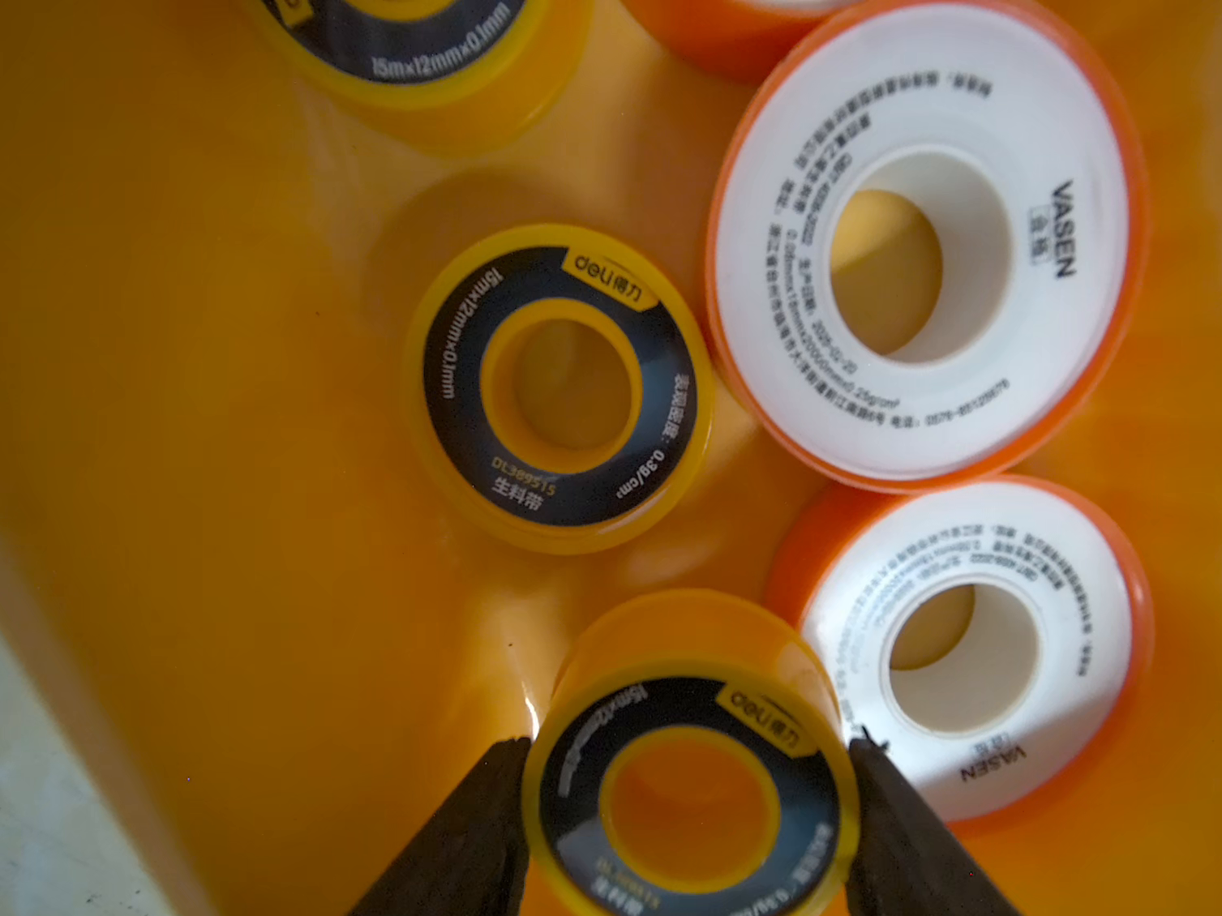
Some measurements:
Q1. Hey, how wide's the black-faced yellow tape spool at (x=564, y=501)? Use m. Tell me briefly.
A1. 0.05m, roughly.

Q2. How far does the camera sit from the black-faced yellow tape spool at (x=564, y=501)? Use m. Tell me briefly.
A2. 0.10m, roughly.

